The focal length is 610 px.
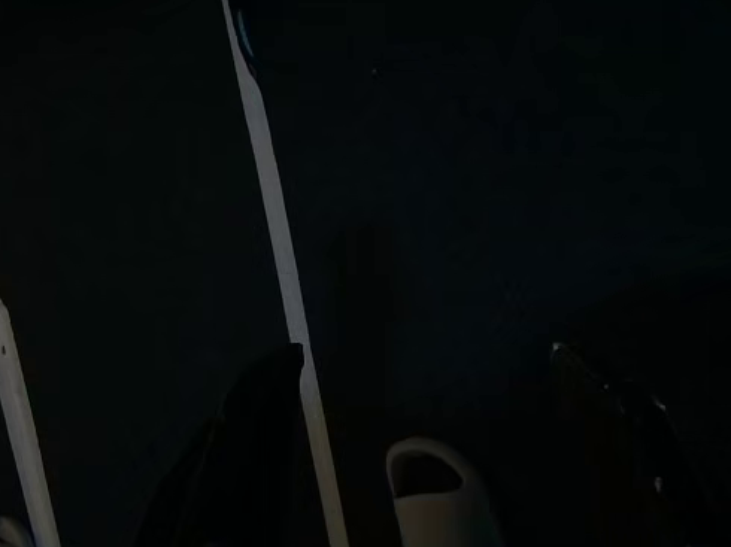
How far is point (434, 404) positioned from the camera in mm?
470

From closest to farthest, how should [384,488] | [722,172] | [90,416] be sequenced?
[722,172] → [384,488] → [90,416]

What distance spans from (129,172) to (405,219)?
0.298 m

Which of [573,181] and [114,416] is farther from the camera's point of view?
[114,416]

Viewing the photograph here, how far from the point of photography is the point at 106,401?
64.7 centimetres

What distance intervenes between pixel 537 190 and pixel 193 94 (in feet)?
1.061

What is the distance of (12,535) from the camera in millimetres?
737

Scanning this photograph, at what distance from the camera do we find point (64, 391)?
67.9 cm

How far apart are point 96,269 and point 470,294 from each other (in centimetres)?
40.0

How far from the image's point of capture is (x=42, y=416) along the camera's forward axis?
701mm

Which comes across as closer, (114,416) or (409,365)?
(409,365)

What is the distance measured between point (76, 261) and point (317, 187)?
306 millimetres

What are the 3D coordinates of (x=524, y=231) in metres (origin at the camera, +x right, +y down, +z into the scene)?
(0.113, -0.029, 0.427)

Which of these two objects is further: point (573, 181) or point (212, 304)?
point (212, 304)

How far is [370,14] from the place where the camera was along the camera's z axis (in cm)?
46.9

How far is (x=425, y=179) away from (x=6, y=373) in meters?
0.565

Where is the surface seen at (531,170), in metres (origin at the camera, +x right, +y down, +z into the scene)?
(0.116, -0.072, 0.421)

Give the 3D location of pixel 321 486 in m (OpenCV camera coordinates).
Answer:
(-0.038, 0.186, 0.525)

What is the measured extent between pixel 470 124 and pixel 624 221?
0.419 ft

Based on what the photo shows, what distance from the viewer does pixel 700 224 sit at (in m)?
0.375

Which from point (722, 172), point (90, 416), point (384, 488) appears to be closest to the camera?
point (722, 172)

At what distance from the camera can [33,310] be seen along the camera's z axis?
69.3cm

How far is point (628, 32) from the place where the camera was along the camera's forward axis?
387mm
